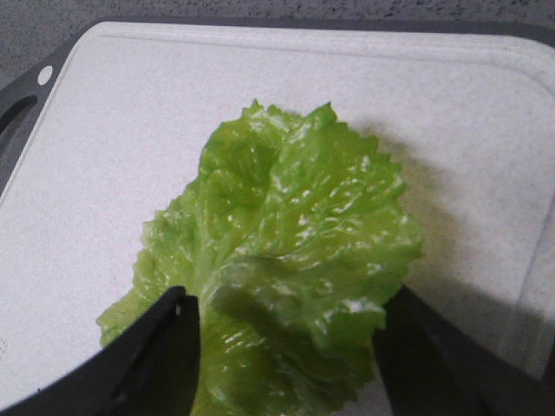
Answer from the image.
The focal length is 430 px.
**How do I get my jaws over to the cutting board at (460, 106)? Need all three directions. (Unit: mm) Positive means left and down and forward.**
-56, -50, +43

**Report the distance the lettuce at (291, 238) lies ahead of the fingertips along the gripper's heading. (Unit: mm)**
15

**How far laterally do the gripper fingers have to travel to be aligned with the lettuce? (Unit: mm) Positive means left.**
-2

